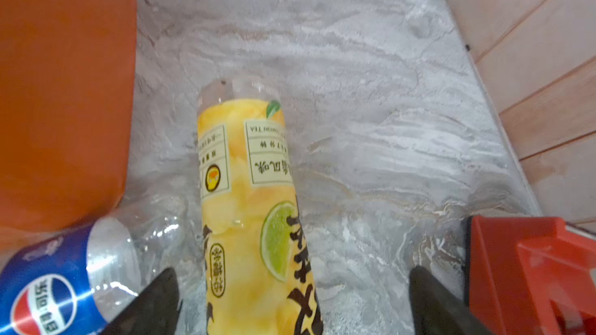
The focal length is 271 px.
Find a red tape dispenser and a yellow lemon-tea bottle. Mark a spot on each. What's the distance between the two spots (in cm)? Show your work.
Red tape dispenser: pixel (533, 289), depth ≈ 16.0 cm
Yellow lemon-tea bottle: pixel (247, 209), depth ≈ 15.5 cm
Difference in the image plane ≈ 17.5 cm
Depth difference = 16.0 − 15.5 = 0.5 cm
Straight-line distance = √(difference in the image plane² + depth difference²) = √(17.5² + 0.5²) = 17.5 cm
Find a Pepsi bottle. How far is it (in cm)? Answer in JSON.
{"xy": [48, 305], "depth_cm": 12.7}
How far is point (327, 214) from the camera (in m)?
0.21
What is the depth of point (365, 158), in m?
0.24
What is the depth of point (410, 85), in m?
0.27
